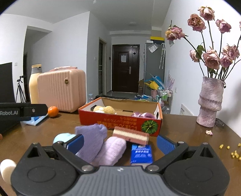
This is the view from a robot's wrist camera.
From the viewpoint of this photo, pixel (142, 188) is 0.040 m away.
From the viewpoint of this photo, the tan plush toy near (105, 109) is 0.498 m away.
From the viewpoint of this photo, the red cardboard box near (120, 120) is 0.396 m away.
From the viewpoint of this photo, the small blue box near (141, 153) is 0.262 m away.
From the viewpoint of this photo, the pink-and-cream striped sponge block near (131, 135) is 0.297 m away.
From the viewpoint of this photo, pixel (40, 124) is 0.428 m away.
